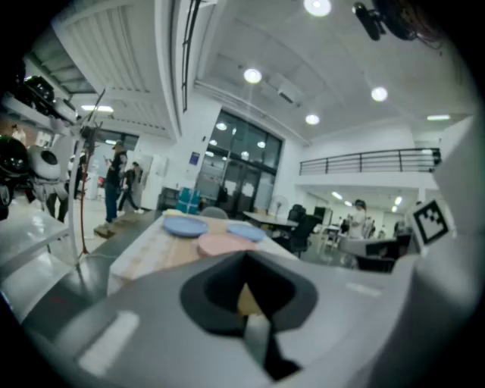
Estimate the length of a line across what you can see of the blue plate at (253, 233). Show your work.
True span ~ 23.7 cm
Edge pixels: (229, 224), (263, 238)
Span in the image = sqrt((263 - 229)**2 + (238 - 224)**2) = 37 px
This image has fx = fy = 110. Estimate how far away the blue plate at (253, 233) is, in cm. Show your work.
Distance = focal length * true span / span in the image = 110 * 23.7 / 37 = 70.5 cm
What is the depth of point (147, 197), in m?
2.692
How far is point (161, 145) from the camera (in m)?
3.124
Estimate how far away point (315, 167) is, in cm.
494.0
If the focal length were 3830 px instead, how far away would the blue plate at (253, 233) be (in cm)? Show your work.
Distance = focal length * true span / span in the image = 3830 * 23.7 / 37 = 2453.3 cm
